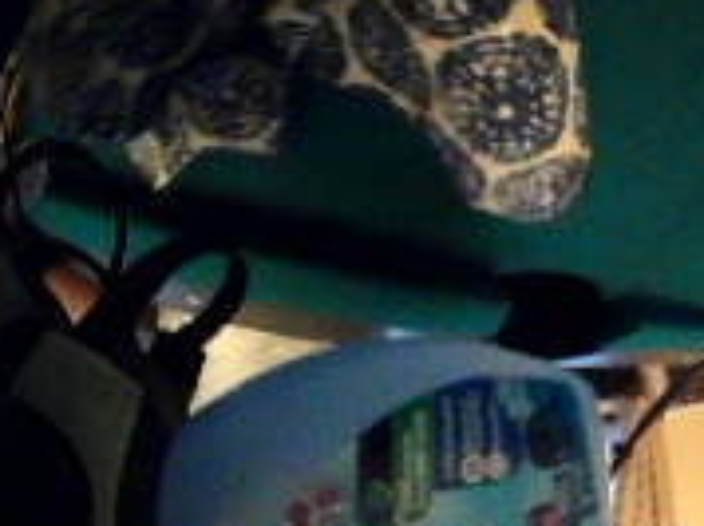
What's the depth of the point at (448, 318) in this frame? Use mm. The camera is 195 millimeters from the point at (448, 318).
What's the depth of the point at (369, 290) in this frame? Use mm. The camera is 191 millimeters from the point at (369, 290).
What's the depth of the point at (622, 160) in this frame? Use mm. The camera is 98 millimeters from the point at (622, 160).
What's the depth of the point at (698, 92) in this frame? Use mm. The camera is 57 millimeters from the point at (698, 92).
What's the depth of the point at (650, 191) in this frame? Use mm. The camera is 103 millimeters from the point at (650, 191).
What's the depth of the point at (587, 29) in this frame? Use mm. The camera is 65 millimeters from the point at (587, 29).
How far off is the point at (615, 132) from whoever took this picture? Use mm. I'd estimate 90 millimeters.
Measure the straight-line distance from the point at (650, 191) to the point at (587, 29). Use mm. They're about 91 millimeters apart.
